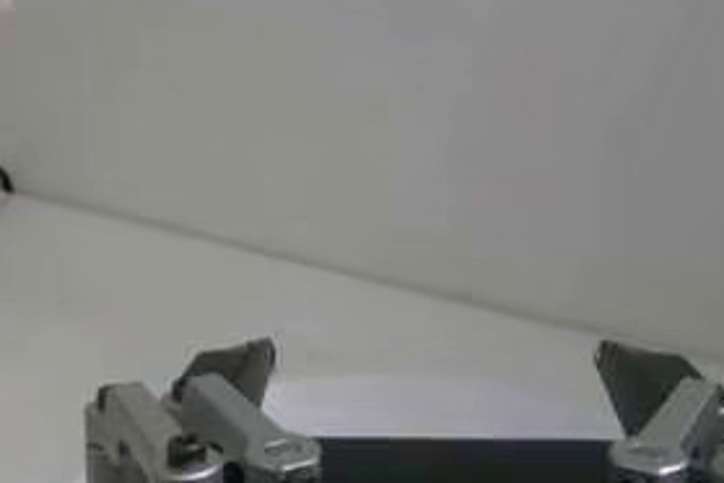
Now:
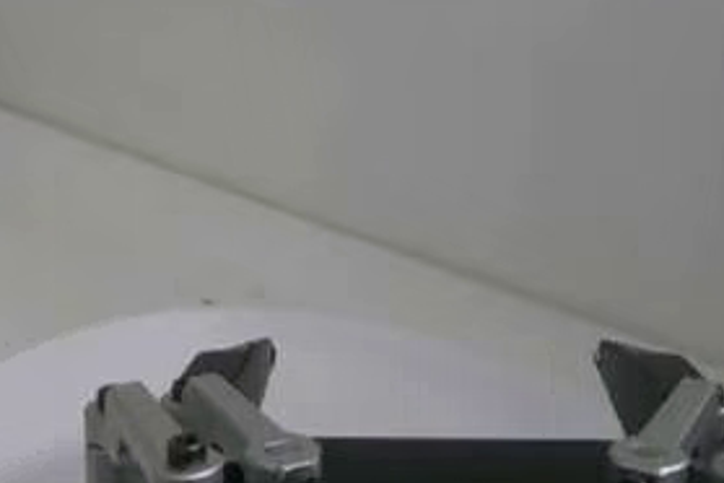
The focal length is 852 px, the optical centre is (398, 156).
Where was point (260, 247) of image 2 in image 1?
[311, 311]
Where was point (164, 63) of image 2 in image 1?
[199, 143]
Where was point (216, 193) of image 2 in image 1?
[262, 261]
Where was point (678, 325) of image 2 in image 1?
out of view
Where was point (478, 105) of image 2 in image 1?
[502, 151]
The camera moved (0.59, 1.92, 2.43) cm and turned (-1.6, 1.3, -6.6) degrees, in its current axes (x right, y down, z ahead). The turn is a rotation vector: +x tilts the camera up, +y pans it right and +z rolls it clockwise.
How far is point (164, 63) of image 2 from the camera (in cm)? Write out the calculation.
In image 1: (199, 143)
Lens distortion: small
Without the rotation = (199, 143) rotated by (1.6, -1.3, 6.6) degrees = (183, 95)
Disparity in y = 95 - 63 = 32 px
Pixels from centre = 95 - 156 = -61 px
Depth = (focal length × move down - pixels from centre × move ahead) / disparity = (852 × 1.92 - (-61) × 2.43) / 32 = (1635.84 - (-148.23)) / 32 = 1784.07 / 32 = 55.8 cm
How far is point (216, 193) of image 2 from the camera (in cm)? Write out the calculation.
In image 1: (262, 261)
Lens distortion: small
Without the rotation = (262, 261) rotated by (1.6, -1.3, 6.6) degrees = (233, 220)
Disparity in y = 220 - 193 = 27 px
Pixels from centre = 220 - 156 = 64 px
Depth = (focal length × move down - pixels from centre × move ahead) / disparity = (852 × 1.92 - 64 × 2.43) / 27 = (1635.84 - 155.52) / 27 = 1480.32 / 27 = 54.8 cm
